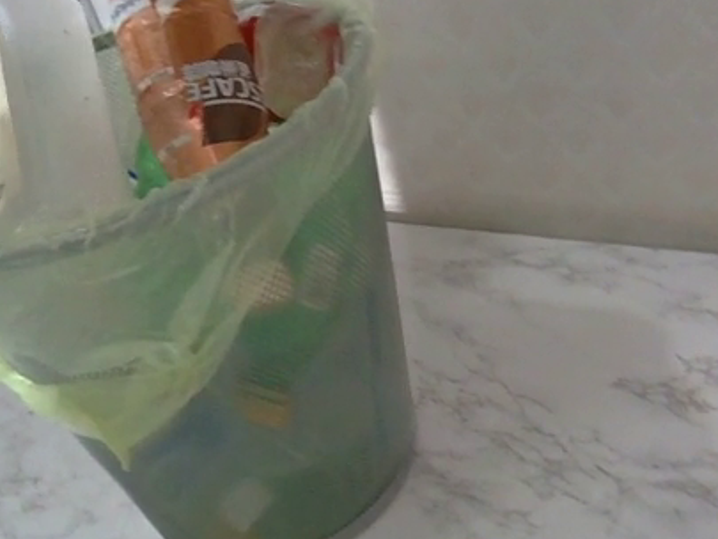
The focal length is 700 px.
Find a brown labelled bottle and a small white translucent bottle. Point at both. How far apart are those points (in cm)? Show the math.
Brown labelled bottle: pixel (188, 62), depth ≈ 30.6 cm
Small white translucent bottle: pixel (50, 165), depth ≈ 32.9 cm
Gap in the image plane ≈ 8.1 cm
Depth gap = 32.9 - 30.6 = 2.3 cm
Straight-line distance = √(gap in the image plane² + depth gap²) = √(8.1² + 2.3²) = 8.4 cm
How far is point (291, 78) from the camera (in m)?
0.350
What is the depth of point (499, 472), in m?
0.478
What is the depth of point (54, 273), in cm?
25.5
